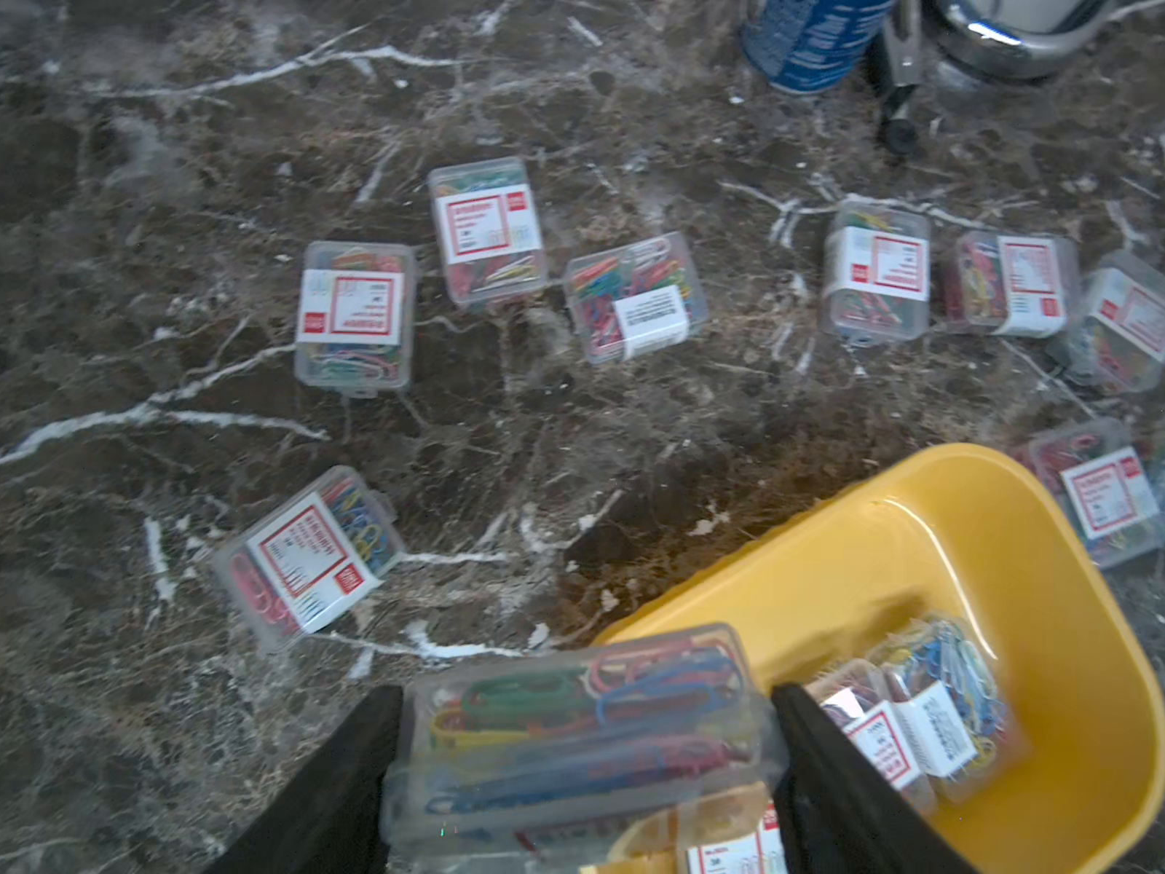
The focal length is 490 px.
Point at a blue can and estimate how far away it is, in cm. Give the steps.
Pixel: (808, 38)
Opposite edges: (742, 46), (866, 46)
Size in the image = 866 − 742 = 124 px
Actual size ≈ 7.2 cm
Distance from the camera = focal length × actual size ÷ size in the image = 490 × 7.2 ÷ 124 = 28.5 cm
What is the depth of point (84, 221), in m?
0.26
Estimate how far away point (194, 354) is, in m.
0.26
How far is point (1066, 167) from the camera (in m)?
0.33
